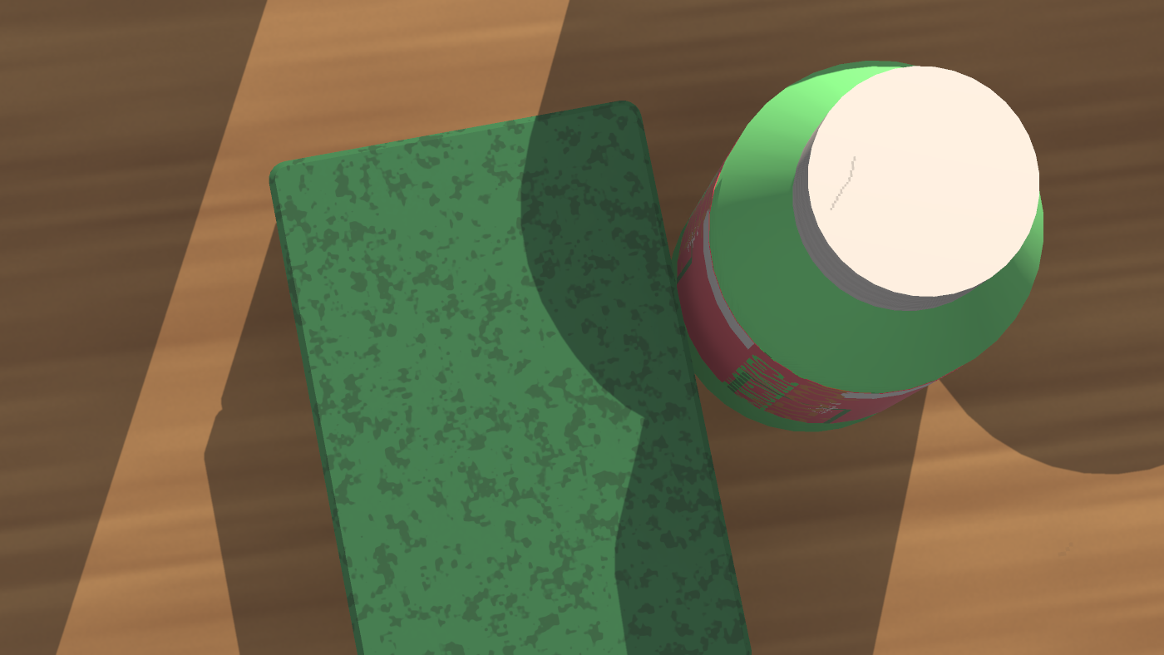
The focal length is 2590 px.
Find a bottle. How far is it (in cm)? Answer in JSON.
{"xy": [859, 243], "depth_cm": 32.9}
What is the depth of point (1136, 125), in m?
0.435
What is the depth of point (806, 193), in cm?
33.1
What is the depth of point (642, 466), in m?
0.389
